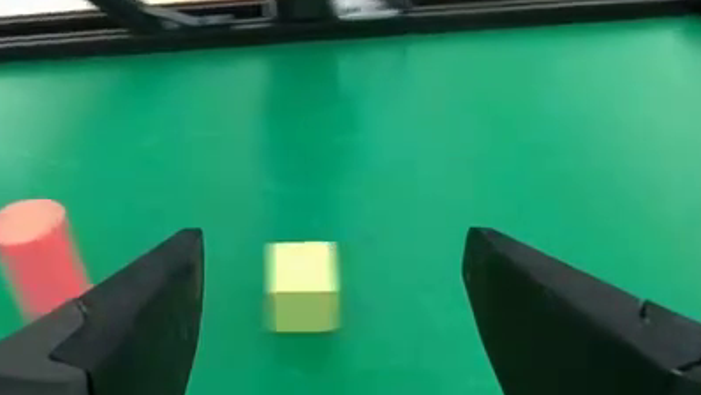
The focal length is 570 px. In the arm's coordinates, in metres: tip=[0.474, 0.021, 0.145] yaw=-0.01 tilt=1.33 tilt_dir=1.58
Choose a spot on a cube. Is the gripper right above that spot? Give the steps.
Cube: pixel (302, 286)
Spot straight below the gripper: below the image
Offset right in the image ≈ -0.011 m
Offset up in the image ≈ 0.094 m
Image right, in the arm's axes = (cos(yaw), sin(yaw)) = (cos(-0.01), sin(-0.01)) = (1.000, -0.010)
Image up, in the arm's axes = (-sin(yaw), cos(yaw)) = (0.010, 1.000)
Move = offset right * image right + offset up * image up = -0.011 * (1.000, -0.010) + 0.094 * (0.010, 1.000) = (-0.010, 0.094) m
Target = tip + move = (0.474, 0.021) + (-0.010, 0.094) = (0.464, 0.115) m
Distance to move = sqrt((-0.010)^2 + 0.094^2) = 0.095 m
Lined up (within 0.02 m)? 0.095 >= 0.02, so no
